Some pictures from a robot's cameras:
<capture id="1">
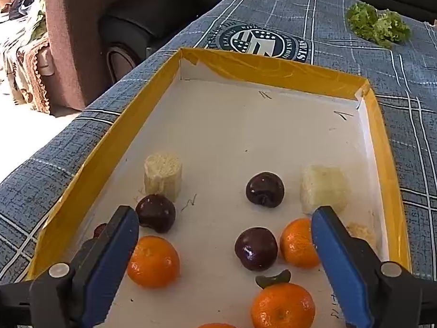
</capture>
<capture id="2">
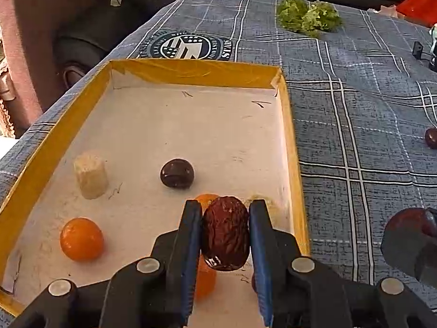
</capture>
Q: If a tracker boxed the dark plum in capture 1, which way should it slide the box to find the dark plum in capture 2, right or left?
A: left
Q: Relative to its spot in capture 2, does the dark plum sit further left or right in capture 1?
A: right
